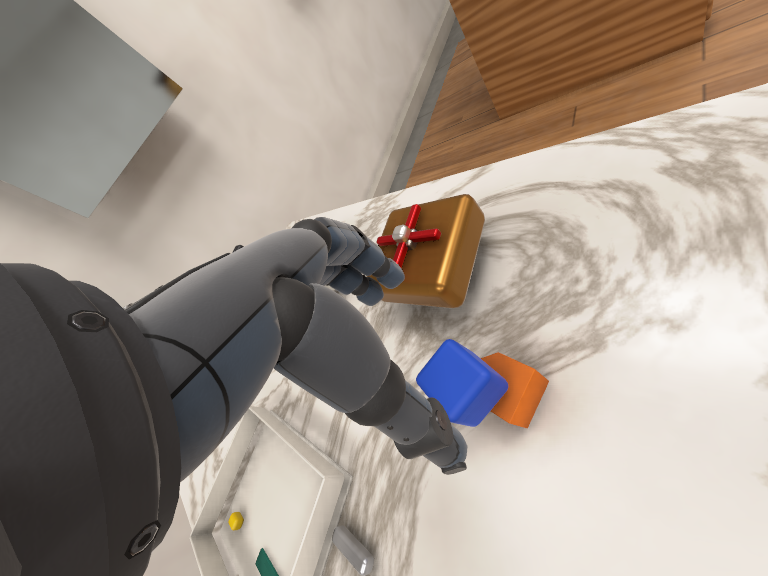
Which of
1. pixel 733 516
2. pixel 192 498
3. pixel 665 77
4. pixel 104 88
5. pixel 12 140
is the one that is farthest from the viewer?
pixel 665 77

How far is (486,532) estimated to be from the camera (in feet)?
0.708

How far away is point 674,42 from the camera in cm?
112.4

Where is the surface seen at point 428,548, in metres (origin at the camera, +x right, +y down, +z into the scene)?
(0.038, 0.225, 0.236)

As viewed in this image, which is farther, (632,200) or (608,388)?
(632,200)

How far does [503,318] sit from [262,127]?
1.763 m

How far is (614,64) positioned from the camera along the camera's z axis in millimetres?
1248

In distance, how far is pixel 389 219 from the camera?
35.1 cm

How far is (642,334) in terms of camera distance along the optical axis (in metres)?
0.207

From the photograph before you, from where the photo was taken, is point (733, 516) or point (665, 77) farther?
point (665, 77)

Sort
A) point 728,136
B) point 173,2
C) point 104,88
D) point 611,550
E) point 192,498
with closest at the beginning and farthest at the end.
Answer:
1. point 611,550
2. point 728,136
3. point 192,498
4. point 104,88
5. point 173,2

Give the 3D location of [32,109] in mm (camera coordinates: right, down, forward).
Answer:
(-1109, -563, 864)

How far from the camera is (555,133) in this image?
1.358 meters

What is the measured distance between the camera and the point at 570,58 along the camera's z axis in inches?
50.35

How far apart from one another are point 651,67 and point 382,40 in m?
1.830

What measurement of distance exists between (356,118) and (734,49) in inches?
72.19

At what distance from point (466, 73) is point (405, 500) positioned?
272.3 cm

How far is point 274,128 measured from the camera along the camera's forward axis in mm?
1587

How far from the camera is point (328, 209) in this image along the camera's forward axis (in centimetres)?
186.5

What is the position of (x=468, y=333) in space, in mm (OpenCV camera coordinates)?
(92, 49, 297)

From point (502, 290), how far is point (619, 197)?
0.134 m

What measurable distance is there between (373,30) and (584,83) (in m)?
1.623

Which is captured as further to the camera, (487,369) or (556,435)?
(556,435)
